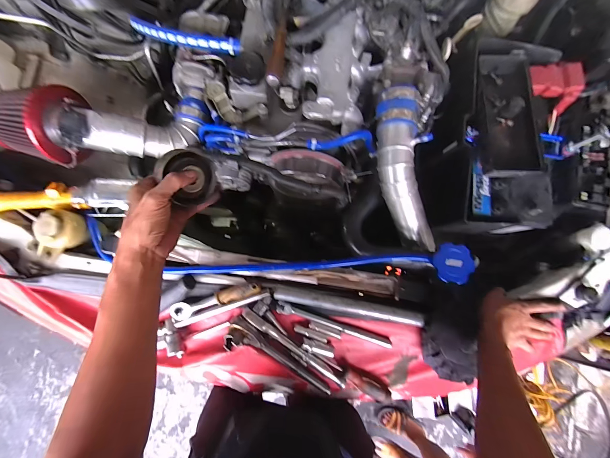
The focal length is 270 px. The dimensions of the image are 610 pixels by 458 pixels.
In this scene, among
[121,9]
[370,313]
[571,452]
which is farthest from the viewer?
[571,452]

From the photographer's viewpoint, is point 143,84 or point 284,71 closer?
point 284,71

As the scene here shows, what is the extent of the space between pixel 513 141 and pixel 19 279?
95.8cm

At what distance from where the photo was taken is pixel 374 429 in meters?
1.560

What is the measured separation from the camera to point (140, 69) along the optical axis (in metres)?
0.753

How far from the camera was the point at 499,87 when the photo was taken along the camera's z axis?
0.517 m

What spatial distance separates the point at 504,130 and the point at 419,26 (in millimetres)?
249

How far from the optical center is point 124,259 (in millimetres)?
318

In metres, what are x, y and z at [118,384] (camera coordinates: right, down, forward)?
(-0.205, 0.171, 0.293)

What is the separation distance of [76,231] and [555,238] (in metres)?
1.030

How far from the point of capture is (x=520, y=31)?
68.7cm

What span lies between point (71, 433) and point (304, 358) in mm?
341

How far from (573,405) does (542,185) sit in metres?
2.147

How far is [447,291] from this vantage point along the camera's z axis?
0.496 m

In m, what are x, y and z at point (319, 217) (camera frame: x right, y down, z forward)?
(0.048, -0.038, 0.859)

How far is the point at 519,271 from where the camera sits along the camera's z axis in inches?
25.60

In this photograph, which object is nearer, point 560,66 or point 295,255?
point 560,66

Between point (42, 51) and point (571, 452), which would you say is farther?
point (571, 452)

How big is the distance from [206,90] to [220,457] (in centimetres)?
62.3

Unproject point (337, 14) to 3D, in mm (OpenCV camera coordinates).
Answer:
(62, -409, 512)

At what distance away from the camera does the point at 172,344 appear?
507 millimetres

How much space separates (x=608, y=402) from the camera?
1.809 metres

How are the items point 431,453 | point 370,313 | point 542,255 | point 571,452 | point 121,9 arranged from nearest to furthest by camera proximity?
1. point 370,313
2. point 542,255
3. point 121,9
4. point 431,453
5. point 571,452
